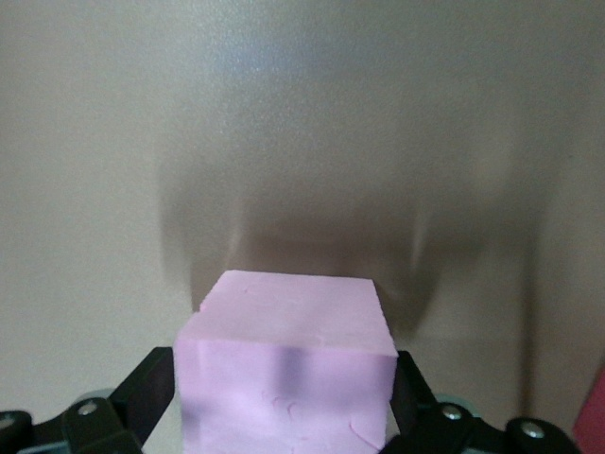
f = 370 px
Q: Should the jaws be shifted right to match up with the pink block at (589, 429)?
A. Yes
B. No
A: A
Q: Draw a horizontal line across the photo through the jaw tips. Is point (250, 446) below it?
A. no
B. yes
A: B
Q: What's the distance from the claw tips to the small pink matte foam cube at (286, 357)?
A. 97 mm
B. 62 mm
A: B
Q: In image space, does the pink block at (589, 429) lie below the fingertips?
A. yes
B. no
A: A
